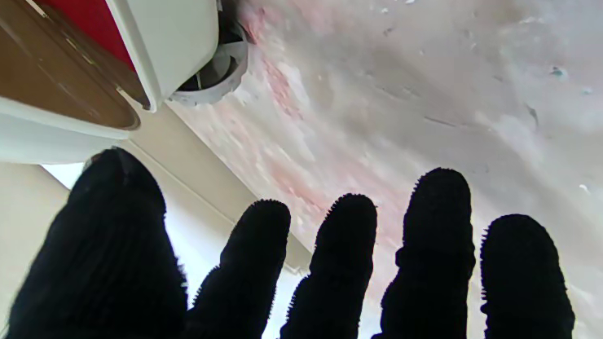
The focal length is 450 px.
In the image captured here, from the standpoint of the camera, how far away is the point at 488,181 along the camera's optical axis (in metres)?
0.183

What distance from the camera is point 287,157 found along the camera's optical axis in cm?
31.7

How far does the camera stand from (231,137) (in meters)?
0.378

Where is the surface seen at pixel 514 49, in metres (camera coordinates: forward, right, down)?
(0.136, 0.061, -0.035)

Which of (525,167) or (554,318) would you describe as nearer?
(554,318)

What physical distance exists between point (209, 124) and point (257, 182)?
7.1cm

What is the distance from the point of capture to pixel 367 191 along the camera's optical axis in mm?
260

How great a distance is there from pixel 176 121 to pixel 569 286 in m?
0.420

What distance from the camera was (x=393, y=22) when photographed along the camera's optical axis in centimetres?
16.2

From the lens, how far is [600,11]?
0.114 meters

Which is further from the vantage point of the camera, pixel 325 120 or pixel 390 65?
pixel 325 120

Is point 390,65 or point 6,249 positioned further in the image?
point 6,249

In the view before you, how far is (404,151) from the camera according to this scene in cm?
20.9

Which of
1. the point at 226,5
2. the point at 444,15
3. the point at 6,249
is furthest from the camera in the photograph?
the point at 6,249

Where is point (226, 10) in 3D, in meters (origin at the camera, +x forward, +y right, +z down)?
(0.236, -0.040, -0.085)

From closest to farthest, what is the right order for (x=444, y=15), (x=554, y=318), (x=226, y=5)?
(x=554, y=318), (x=444, y=15), (x=226, y=5)

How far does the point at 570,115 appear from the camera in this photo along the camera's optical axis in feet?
0.454

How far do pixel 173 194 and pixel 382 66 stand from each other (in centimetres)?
35.6

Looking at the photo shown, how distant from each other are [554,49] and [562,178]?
4.9cm

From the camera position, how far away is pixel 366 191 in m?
0.262

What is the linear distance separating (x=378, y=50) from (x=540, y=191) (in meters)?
0.077

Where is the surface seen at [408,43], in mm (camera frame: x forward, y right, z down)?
(163, 37, -44)
